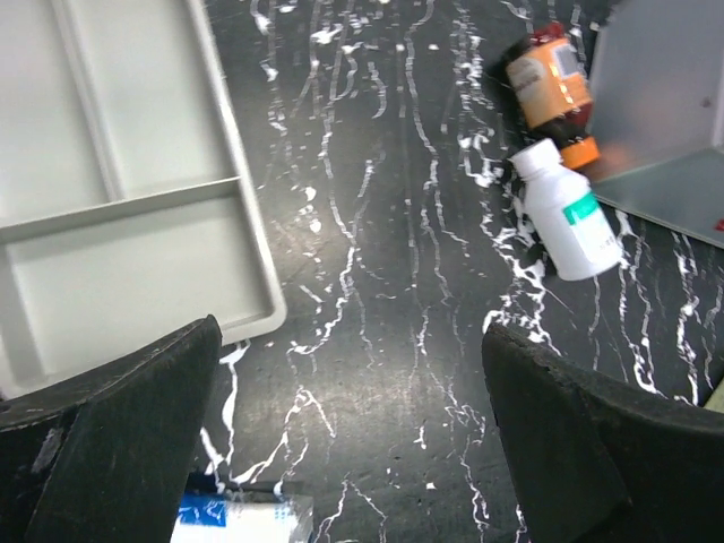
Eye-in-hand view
Find which of the tray at (131, 231) and the brown bottle at (549, 84) lies farther from the camera.
a: the tray
b: the brown bottle

b

For this image, determine the depth of the white bottle at (561, 206).
a: 21.0 centimeters
b: 30.6 centimeters

b

Check the length of the brown bottle at (549, 84).
a: 5.6 centimeters
b: 10.0 centimeters

b

